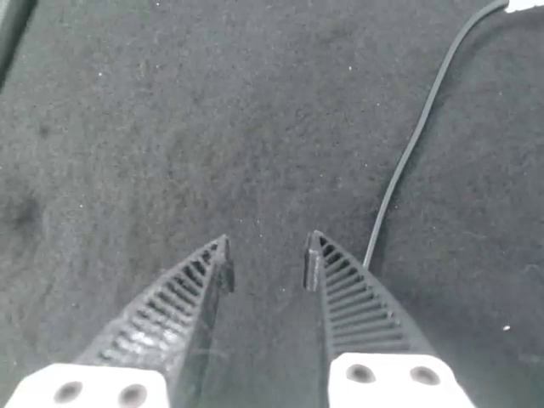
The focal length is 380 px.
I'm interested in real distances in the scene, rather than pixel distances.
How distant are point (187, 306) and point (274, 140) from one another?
0.094 metres

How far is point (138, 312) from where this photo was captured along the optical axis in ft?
0.304

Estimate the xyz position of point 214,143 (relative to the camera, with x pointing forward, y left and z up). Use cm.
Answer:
(17.7, 2.4, 2.5)

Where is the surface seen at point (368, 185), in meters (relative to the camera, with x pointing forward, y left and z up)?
(0.159, -0.042, 0.005)

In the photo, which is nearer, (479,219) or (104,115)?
(479,219)

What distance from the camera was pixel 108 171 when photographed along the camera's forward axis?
0.604ft

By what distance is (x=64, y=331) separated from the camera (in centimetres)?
17.0

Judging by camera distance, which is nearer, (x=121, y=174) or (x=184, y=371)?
(x=184, y=371)

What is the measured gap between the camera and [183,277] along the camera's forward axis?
0.106 meters

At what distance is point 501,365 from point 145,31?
8.38 inches

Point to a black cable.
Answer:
[412, 143]

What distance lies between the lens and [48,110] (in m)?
0.199

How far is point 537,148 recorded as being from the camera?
0.488ft

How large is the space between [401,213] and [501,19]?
0.093 metres

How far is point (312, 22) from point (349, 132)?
0.057m

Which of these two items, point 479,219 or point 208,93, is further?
point 208,93

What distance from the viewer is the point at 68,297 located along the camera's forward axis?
17.4 cm

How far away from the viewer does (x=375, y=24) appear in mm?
174
